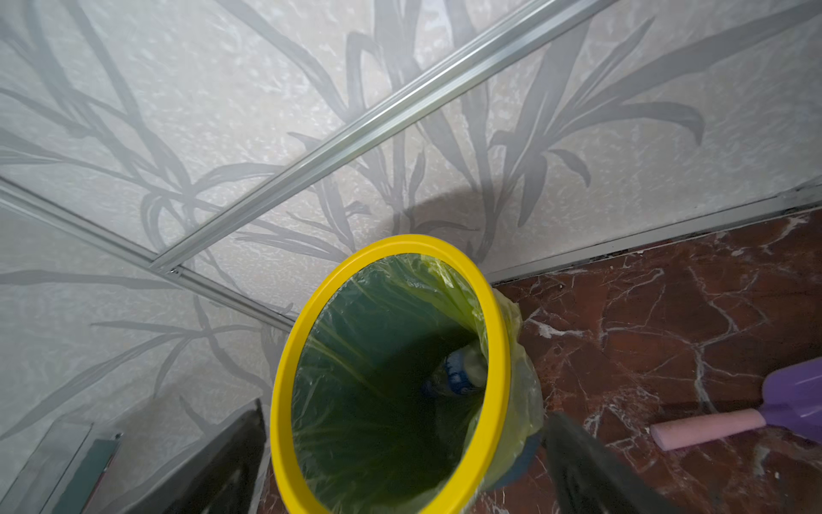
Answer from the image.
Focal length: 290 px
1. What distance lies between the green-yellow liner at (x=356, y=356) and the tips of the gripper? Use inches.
13.7 inches
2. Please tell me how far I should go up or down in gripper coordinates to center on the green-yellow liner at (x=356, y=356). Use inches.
8.8 inches down
